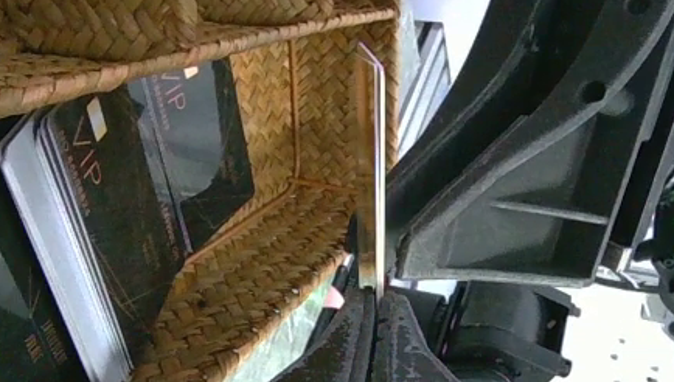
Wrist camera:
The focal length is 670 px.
The range from the camera to point (274, 176) is 36 cm.
The distance of point (418, 34) from point (274, 176) is about 31 cm.
Relative to point (347, 216), point (418, 34) is further back by 27 cm.
A straight line from point (667, 194) to point (58, 97) would be 24 cm long.
Point (667, 194) is at a depth of 27 cm.
